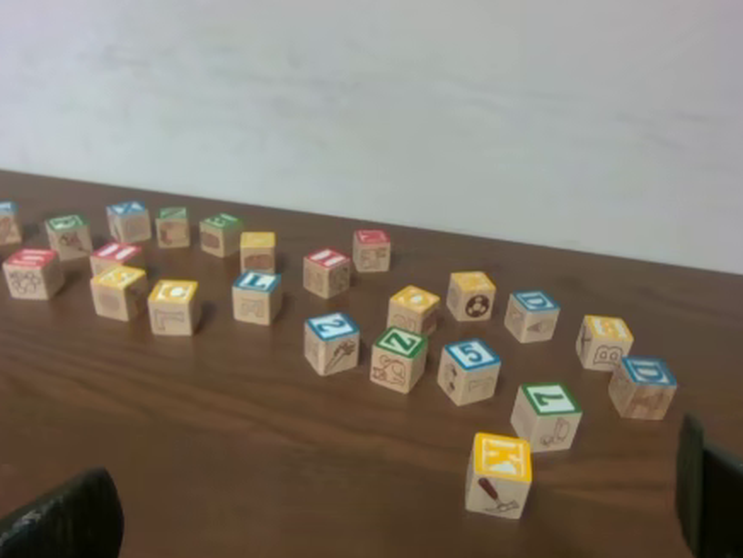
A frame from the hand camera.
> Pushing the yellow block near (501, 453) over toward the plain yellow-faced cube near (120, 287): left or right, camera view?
Left.
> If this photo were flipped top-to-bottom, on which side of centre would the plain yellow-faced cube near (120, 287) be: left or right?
Left.
